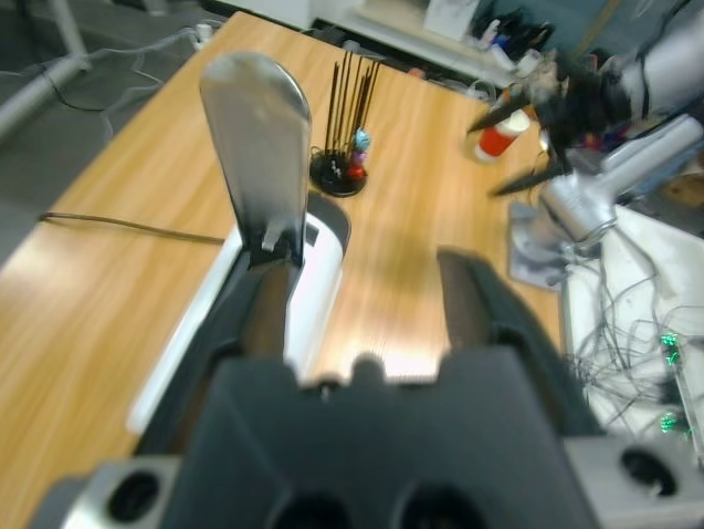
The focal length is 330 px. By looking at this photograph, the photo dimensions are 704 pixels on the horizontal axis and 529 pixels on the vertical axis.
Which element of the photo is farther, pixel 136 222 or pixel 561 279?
pixel 561 279

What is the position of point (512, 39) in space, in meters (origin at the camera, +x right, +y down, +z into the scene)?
(1.053, -1.474, 2.209)

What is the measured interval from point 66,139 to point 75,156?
10.5cm

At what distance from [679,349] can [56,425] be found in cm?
93.5

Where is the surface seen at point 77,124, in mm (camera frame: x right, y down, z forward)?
(-1191, -607, 1466)

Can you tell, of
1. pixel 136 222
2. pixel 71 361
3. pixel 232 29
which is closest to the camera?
pixel 71 361

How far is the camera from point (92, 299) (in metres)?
0.420

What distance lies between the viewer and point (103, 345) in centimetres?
39.6

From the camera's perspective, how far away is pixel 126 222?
48.2 centimetres

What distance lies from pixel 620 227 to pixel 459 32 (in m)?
2.060

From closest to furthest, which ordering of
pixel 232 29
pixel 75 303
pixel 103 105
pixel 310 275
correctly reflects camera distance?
1. pixel 310 275
2. pixel 75 303
3. pixel 232 29
4. pixel 103 105

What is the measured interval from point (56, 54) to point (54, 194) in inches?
34.91

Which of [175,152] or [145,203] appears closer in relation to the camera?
[145,203]

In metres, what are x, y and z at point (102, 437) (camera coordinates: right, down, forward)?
(-0.274, 0.190, 0.350)

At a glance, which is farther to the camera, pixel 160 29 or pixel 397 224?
pixel 160 29

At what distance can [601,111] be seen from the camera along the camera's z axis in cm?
32.3

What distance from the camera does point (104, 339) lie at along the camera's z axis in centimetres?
40.0

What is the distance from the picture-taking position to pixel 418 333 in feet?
1.610

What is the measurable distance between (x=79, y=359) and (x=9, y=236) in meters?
1.215

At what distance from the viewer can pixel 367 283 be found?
517mm

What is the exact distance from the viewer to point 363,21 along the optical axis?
2167 millimetres

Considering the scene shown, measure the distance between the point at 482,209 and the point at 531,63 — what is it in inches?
84.72

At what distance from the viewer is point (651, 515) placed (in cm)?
3.7
